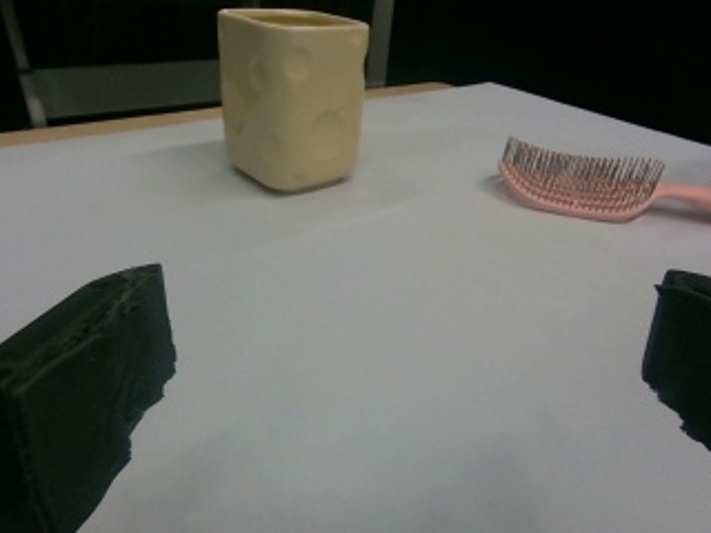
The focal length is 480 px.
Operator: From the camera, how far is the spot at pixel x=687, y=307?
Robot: I'd estimate 3 in.
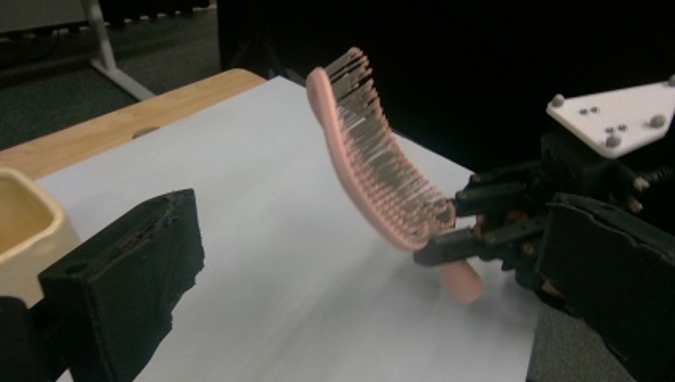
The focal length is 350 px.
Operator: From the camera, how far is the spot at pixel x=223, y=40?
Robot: I'd estimate 57 in.
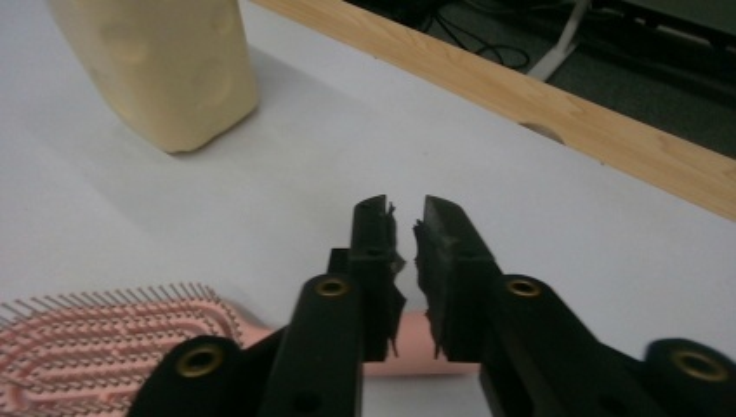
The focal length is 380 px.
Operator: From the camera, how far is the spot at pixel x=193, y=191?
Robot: I'd estimate 9 in.
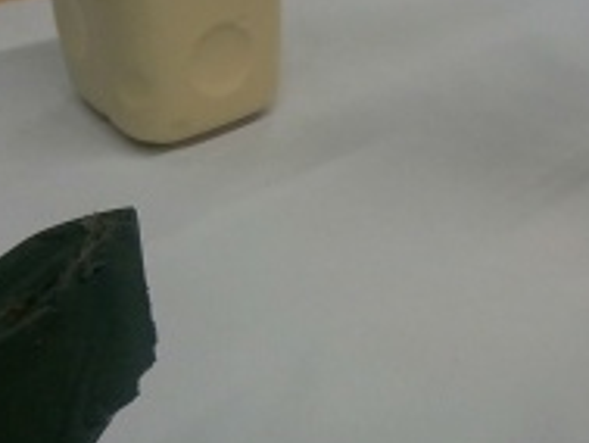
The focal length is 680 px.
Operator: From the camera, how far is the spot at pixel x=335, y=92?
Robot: I'd estimate 15 in.
